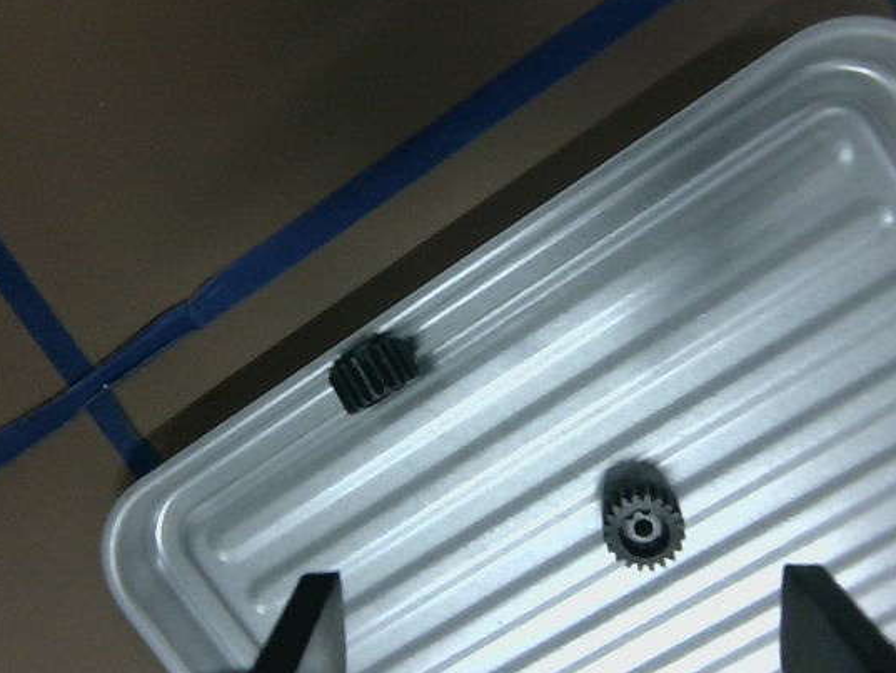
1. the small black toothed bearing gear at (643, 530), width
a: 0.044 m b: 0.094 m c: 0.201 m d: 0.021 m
d
